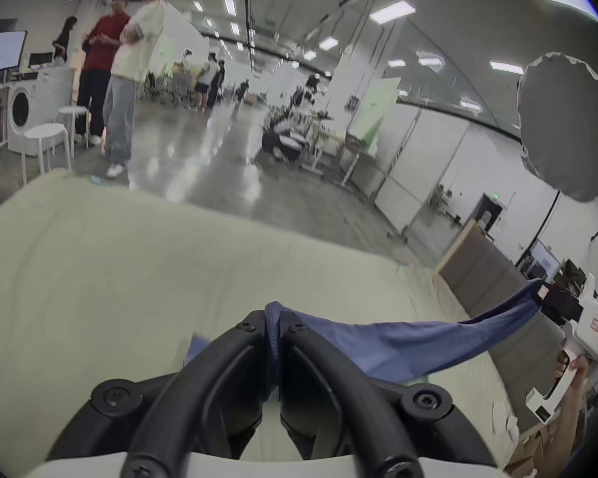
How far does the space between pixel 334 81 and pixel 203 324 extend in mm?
6264

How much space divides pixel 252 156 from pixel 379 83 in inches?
109.69

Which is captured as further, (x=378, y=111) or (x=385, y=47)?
(x=385, y=47)

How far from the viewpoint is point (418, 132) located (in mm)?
2601

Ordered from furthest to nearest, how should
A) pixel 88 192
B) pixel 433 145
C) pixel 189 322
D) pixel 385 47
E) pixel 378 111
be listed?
1. pixel 385 47
2. pixel 378 111
3. pixel 433 145
4. pixel 88 192
5. pixel 189 322

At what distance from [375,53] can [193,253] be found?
21.954 feet

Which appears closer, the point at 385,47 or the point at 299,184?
the point at 299,184

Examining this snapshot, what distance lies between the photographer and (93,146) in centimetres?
137.7

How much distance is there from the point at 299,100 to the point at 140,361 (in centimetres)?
375.2

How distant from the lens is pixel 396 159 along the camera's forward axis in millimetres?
3001

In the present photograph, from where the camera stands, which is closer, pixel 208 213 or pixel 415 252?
pixel 208 213

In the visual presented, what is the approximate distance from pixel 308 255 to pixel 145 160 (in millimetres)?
2063

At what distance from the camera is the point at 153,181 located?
1.511 m

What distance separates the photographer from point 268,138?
3363mm

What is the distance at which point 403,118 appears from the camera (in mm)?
2915

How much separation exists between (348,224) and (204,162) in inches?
71.84

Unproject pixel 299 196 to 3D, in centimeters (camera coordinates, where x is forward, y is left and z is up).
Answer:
(249.1, -1.3, 50.3)

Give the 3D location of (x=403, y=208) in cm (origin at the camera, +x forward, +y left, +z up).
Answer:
(275.0, -145.2, 39.4)

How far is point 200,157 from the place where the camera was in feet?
7.590

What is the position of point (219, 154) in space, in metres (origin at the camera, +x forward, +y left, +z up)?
(2.637, 1.073, 1.158)

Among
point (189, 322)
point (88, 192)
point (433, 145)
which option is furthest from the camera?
point (433, 145)

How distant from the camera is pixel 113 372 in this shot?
8.12 inches

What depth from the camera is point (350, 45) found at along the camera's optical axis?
4120 millimetres
